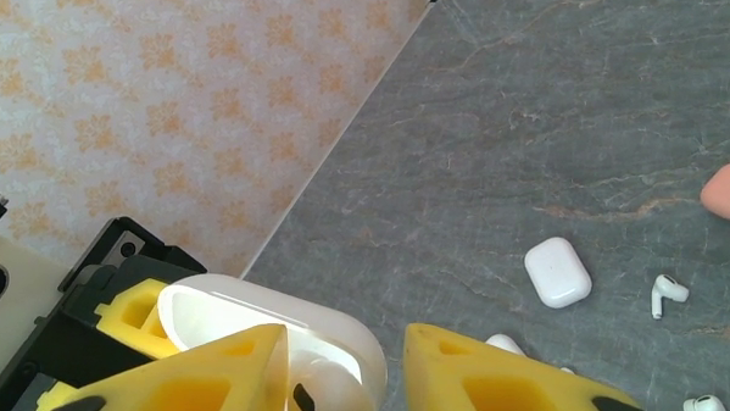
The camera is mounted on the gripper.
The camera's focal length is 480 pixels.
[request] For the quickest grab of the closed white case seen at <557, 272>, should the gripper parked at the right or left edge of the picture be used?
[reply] Right
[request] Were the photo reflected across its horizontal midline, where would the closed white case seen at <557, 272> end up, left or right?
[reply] Right
